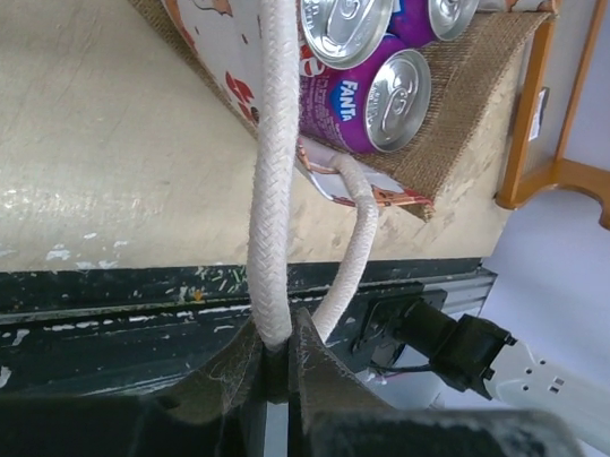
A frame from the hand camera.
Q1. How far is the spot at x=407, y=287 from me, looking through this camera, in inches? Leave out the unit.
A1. 23.1

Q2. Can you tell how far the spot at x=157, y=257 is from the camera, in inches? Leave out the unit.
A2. 12.2

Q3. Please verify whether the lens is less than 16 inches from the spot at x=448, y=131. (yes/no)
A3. yes

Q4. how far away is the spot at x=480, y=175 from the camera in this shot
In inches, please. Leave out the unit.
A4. 24.2

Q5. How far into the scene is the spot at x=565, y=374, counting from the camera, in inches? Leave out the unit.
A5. 17.5

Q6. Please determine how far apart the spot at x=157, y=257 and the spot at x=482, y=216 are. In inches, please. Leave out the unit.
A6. 20.9

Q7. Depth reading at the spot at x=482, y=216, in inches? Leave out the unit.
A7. 26.7

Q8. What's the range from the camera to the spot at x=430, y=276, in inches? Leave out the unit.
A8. 25.6

